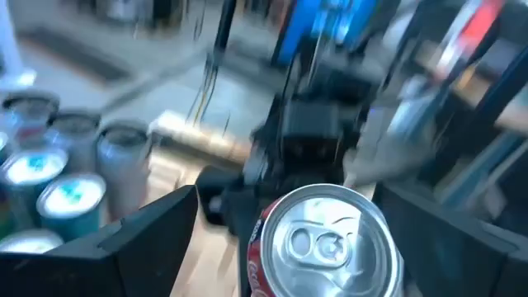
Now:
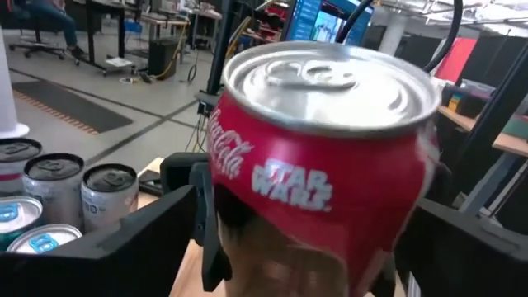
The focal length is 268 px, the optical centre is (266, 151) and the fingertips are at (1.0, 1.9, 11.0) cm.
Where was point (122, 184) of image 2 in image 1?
[134, 145]
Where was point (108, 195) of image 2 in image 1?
[122, 154]
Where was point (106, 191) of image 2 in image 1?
[121, 151]
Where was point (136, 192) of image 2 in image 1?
[147, 152]
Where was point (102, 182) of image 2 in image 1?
[116, 143]
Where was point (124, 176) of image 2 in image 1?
[135, 138]
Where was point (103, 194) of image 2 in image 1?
[118, 153]
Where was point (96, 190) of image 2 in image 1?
[111, 149]
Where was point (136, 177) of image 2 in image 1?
[147, 139]
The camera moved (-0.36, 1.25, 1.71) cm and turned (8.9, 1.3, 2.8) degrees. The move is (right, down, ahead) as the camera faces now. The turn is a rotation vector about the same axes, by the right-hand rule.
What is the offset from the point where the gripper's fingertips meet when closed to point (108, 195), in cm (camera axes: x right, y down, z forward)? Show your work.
Match in image 1: (122, 154)
Lens distortion: small
Corrected for the turn = (122, 154) rotated by (-8.9, -1.3, -2.8) degrees = (113, 204)
Disparity in y = 204 − 195 = 9 px, too small to triangulate
Depth ≈ 28.1 cm
Right of the camera ≈ -16.7 cm
Down from the camera ≈ 4.7 cm
Offset = (right, down, depth) − fingertips = (-16.7, 4.7, 28.1) − (1.0, 1.9, 11.0) = (-17.7, 2.8, 17.1) cm
Would closing now pinch that exact spot? no
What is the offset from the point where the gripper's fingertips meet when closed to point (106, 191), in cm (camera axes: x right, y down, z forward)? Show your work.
Match in image 1: (121, 151)
Lens distortion: small, but the shift is too small to rely on once the turn is undone
Depth ≈ 28.1 cm
Right of the camera ≈ -16.9 cm
Down from the camera ≈ 4.3 cm
Offset = (right, down, depth) − fingertips = (-16.9, 4.3, 28.1) − (1.0, 1.9, 11.0) = (-17.9, 2.4, 17.1) cm
Would closing now pinch that exact spot? no
